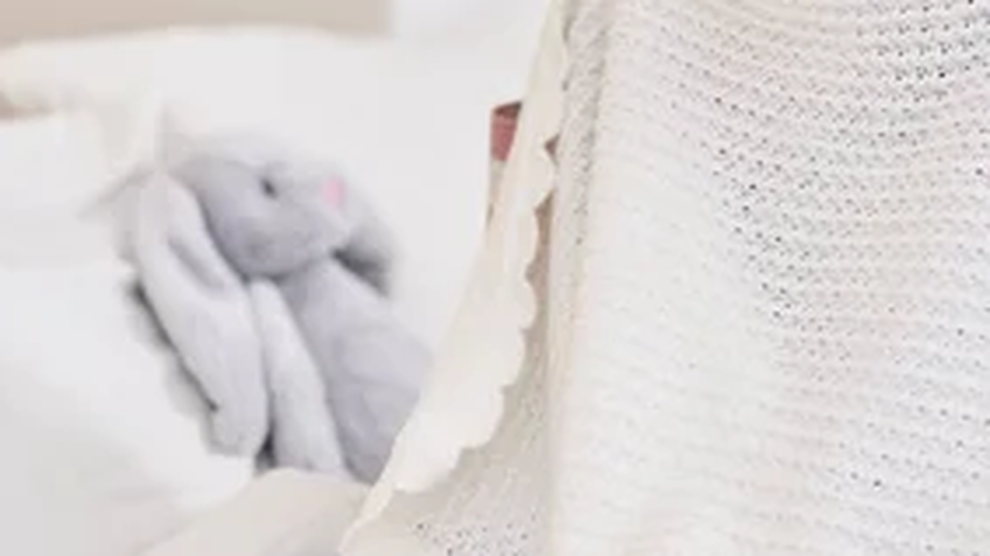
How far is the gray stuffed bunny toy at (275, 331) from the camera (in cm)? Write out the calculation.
Edge pixels: (204, 143), (372, 481)
True size ≈ 26.2 cm
Size in the image = √((372 - 204)² + (481 - 143)²) = 377 px
Focal length ≈ 2210 px
Distance = focal length · true size / size in the image = 2210 · 26.2 / 377 = 153.6 cm
